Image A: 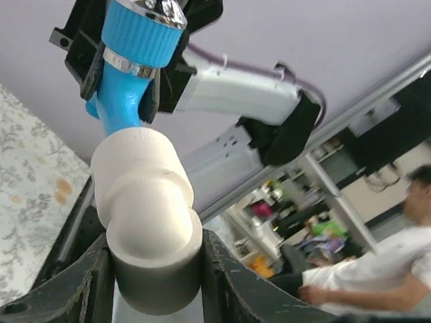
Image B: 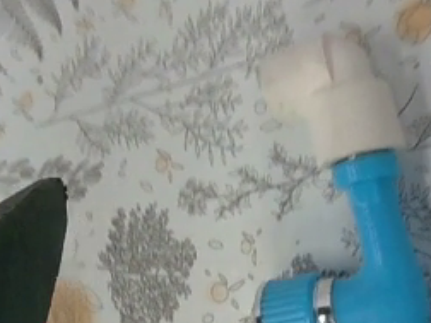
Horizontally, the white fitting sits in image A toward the left.
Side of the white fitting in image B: right.
